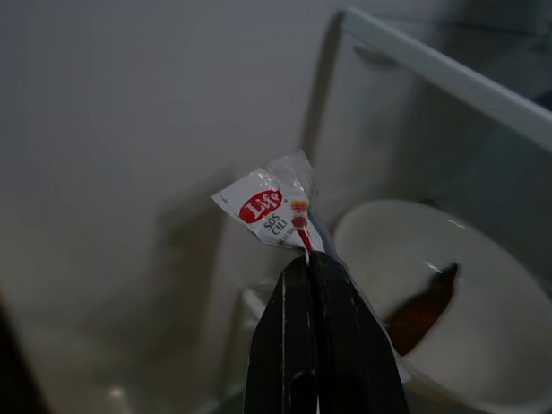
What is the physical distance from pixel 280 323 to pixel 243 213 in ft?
0.168

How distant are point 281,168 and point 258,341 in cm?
7.3

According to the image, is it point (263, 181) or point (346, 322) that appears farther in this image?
point (263, 181)

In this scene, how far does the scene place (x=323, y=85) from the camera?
0.771 feet

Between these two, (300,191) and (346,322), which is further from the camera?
(300,191)

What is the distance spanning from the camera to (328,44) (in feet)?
0.711

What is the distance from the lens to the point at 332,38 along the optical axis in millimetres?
216

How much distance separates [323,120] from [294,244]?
158 millimetres

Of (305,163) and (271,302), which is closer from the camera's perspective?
(271,302)

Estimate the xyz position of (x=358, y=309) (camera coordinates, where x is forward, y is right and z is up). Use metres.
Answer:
(0.081, 0.019, -0.023)

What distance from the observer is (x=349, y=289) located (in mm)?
87

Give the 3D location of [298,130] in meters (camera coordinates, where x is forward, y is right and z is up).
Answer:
(0.247, 0.016, 0.052)

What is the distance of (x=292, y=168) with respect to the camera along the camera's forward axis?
0.135 m

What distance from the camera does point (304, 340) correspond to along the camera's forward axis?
74 mm

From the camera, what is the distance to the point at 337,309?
0.079 meters

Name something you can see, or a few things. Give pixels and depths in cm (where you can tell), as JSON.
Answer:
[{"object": "small white chili sauce sachet", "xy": [271, 210], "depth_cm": 12.3}, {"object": "white bowl", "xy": [454, 316]}]

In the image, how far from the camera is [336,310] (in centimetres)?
7.9

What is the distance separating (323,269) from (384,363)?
0.095ft
